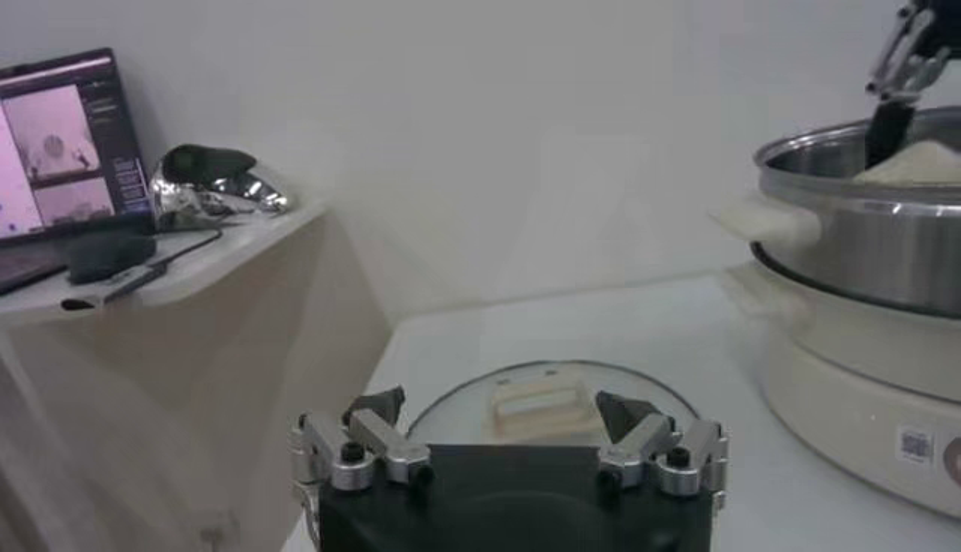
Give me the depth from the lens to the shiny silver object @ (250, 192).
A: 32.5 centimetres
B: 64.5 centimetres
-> B
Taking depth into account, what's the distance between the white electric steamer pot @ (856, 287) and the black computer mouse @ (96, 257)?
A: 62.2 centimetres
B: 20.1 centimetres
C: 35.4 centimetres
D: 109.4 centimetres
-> A
